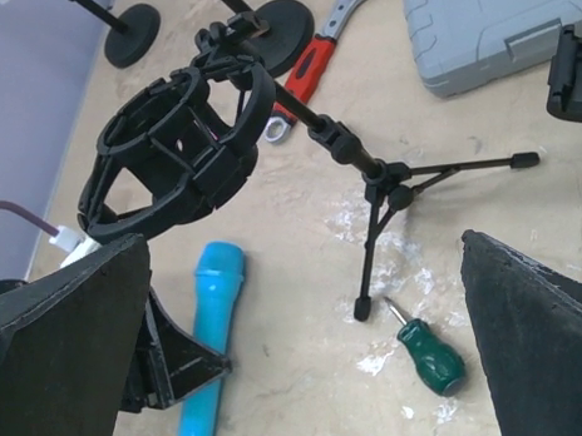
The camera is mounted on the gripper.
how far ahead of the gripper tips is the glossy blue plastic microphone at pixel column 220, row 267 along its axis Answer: 21.9 cm.
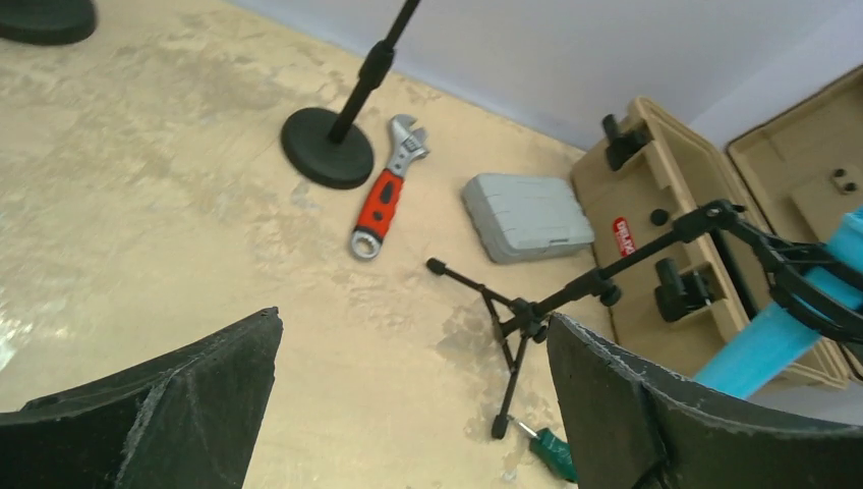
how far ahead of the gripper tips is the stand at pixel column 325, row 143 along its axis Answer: 32.9 cm.
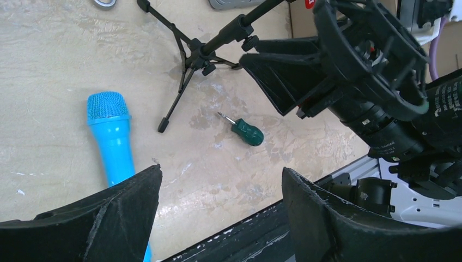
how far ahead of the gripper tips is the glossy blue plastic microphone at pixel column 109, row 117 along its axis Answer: 10.9 cm.
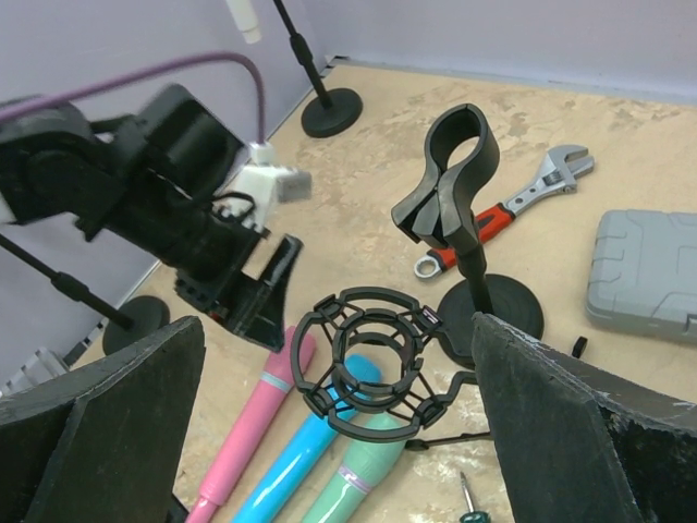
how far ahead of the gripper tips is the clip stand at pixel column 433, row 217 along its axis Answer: 16.0 cm.
